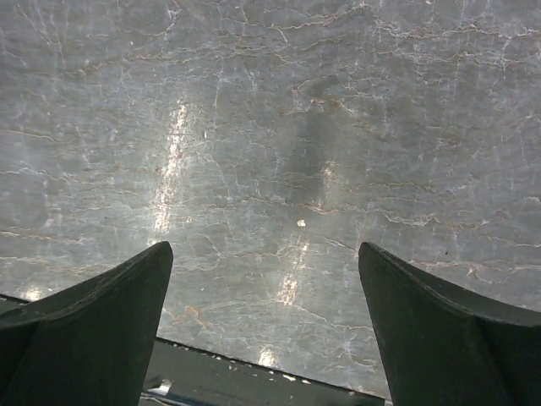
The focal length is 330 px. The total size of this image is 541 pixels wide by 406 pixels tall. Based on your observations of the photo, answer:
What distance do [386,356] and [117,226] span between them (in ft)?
0.83

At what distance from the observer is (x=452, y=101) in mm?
259

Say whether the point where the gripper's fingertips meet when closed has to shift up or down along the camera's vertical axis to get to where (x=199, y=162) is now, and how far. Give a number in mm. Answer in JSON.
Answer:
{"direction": "up", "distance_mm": 55}

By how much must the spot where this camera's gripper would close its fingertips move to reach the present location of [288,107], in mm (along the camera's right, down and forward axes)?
(18, -97, 116)

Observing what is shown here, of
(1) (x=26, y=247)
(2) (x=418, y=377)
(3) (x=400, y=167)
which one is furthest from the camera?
(1) (x=26, y=247)

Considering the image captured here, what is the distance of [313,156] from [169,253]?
0.523 feet

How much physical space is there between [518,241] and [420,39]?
7.52 inches

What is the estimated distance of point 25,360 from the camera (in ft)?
0.20

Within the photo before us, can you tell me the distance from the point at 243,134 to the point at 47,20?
6.90 inches

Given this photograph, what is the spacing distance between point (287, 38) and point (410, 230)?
0.19m

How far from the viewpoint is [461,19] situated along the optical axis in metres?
0.25

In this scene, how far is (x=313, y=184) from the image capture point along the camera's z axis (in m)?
0.28

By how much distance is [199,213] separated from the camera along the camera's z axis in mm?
287

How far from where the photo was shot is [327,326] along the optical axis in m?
0.31

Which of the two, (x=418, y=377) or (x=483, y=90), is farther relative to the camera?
(x=483, y=90)

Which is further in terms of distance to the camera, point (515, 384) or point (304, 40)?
point (304, 40)

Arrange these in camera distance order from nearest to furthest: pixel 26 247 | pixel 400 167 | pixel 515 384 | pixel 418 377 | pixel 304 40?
pixel 515 384 → pixel 418 377 → pixel 304 40 → pixel 400 167 → pixel 26 247

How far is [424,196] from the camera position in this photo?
0.28 m

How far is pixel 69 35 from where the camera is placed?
257mm

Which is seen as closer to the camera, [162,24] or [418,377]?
[418,377]

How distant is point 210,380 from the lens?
0.33 meters

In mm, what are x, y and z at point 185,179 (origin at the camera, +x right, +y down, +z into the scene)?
(-71, -20, 281)

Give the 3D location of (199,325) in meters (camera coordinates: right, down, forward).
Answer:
(-0.066, 0.115, 0.313)

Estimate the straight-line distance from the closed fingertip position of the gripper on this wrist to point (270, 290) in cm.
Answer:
16.4

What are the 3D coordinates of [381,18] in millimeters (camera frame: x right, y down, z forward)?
(85, -140, 247)

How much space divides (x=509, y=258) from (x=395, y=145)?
0.15 m

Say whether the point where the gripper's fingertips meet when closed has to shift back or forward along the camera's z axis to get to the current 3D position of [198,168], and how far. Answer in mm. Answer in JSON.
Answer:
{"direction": "forward", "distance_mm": 129}
